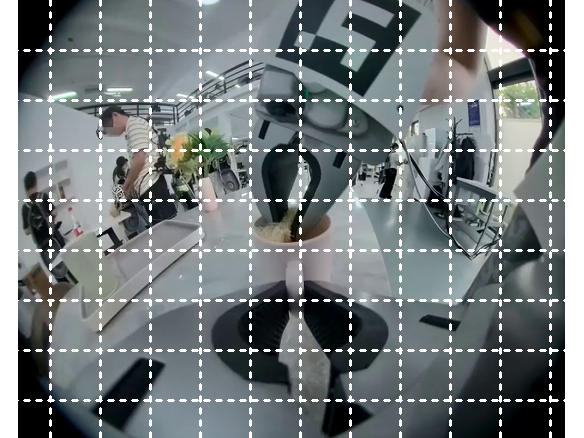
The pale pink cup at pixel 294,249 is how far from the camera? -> 9.3 cm
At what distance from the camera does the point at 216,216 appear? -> 41.0 cm
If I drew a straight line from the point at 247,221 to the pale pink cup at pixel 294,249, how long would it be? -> 29.6 cm
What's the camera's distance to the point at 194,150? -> 34.3 cm
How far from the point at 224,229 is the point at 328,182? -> 30.4 cm
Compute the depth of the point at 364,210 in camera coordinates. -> 36.3 cm
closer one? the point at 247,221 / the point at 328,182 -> the point at 328,182
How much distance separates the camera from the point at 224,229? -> 32.6 cm
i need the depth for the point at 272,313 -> 6.3 cm
